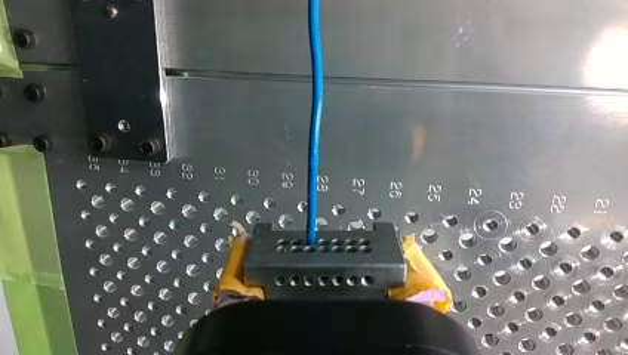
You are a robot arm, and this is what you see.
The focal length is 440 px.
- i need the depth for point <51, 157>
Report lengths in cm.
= 27.4
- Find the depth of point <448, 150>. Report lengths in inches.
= 8.9
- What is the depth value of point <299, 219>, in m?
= 0.255
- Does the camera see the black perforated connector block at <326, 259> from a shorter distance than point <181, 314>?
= yes
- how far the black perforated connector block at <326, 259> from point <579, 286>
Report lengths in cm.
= 18.5
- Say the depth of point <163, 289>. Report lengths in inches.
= 11.4
